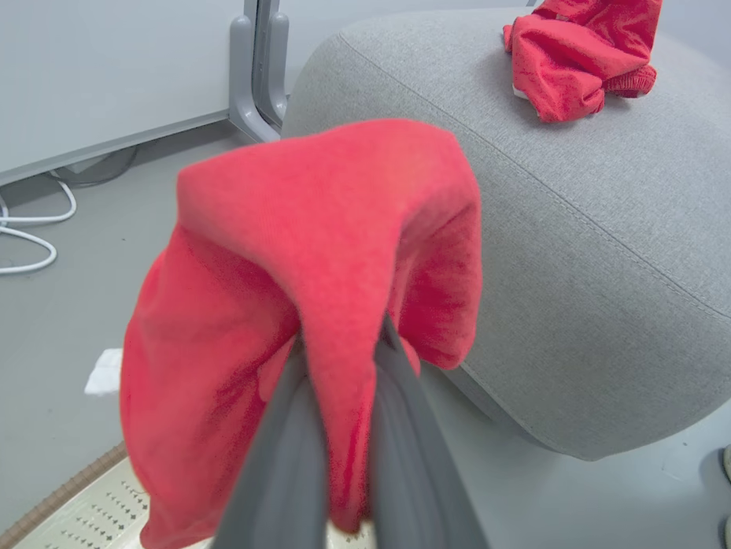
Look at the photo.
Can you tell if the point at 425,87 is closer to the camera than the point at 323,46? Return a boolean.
true
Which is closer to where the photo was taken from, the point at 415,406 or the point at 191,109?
the point at 415,406
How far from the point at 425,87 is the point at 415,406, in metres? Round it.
0.38 m
